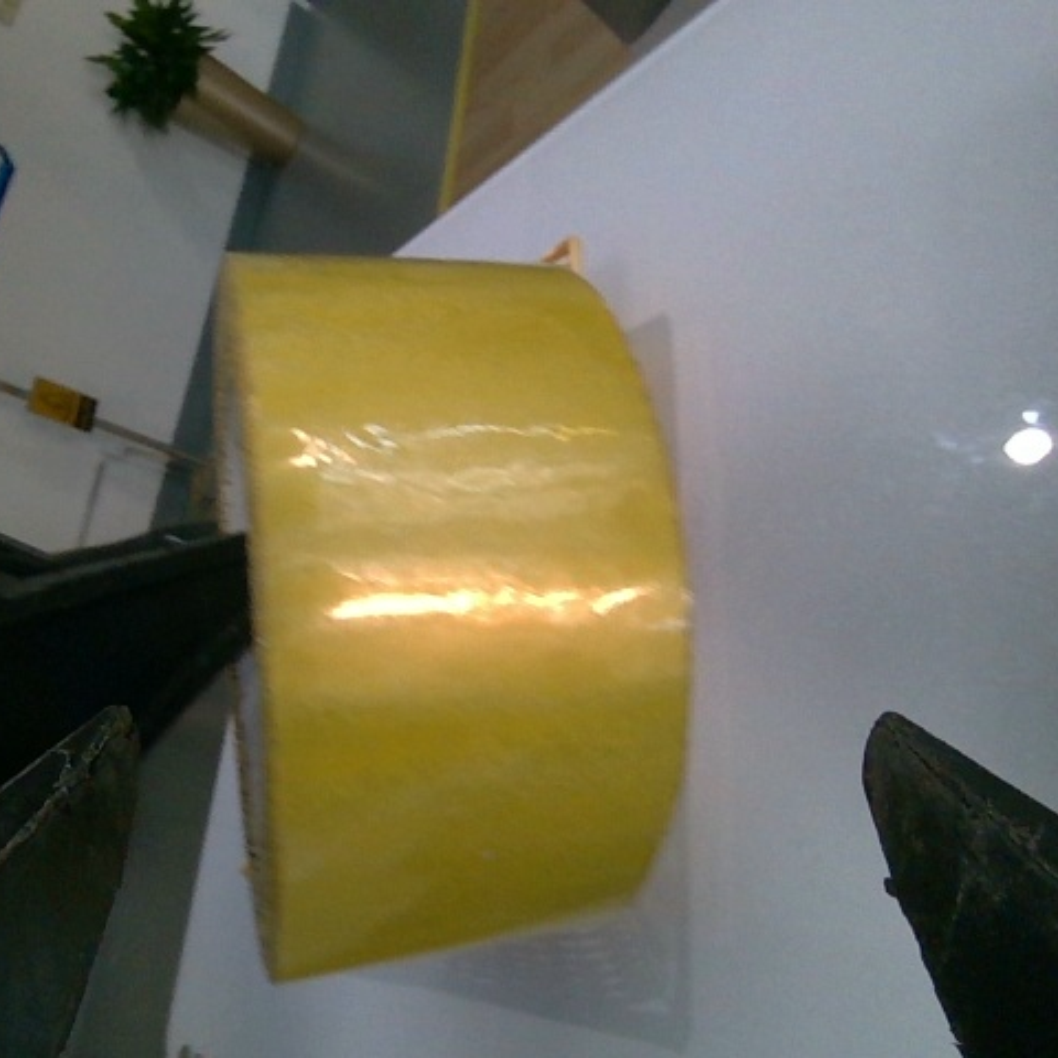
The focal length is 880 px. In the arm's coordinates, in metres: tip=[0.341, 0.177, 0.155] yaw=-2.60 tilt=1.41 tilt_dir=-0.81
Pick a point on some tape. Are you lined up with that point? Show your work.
Tape: pixel (461, 728)
Going straight down, the gripper lands at: (498, 735)
Error right in the picture ≈ -0.001 m
Error up in the picture ≈ 0.000 m
Picture right, in the arm's axes = (cos(yaw), sin(yaw)) = (cos(-2.60), sin(-2.60)) = (-0.857, -0.516)
Picture up, in the arm's axes = (-sin(yaw), cos(yaw)) = (0.516, -0.857)
Move = error right · picture right + error up · picture up = -0.001 · (-0.857, -0.516) + 0.000 · (0.516, -0.857) = (0.001, 0.001) m
New position = tip + move = (0.341, 0.177) + (0.001, 0.001) = (0.342, 0.178) m
Length of the move = √(0.001² + 0.001²) = 0.001 m
Lined up (within 0.02 m)? 0.001 < 0.02, so yes
